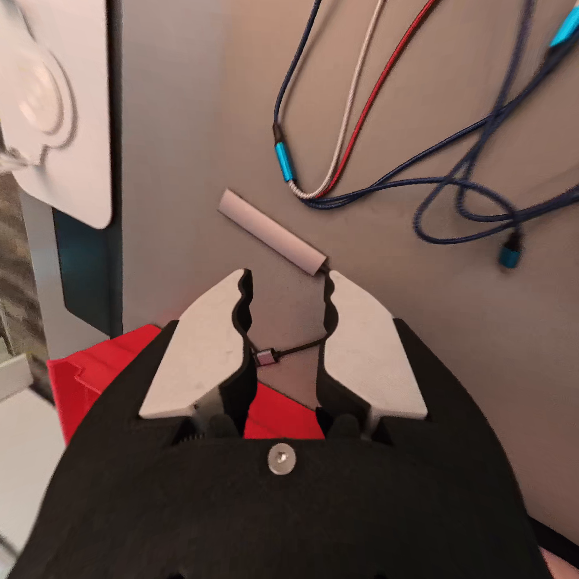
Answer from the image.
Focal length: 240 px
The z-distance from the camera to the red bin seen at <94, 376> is 0.222 m.
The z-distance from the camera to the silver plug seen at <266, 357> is 0.259 m.
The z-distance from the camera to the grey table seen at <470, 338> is 0.187 m.
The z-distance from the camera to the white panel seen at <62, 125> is 0.244 m.
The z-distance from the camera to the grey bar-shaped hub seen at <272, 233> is 0.210 m.
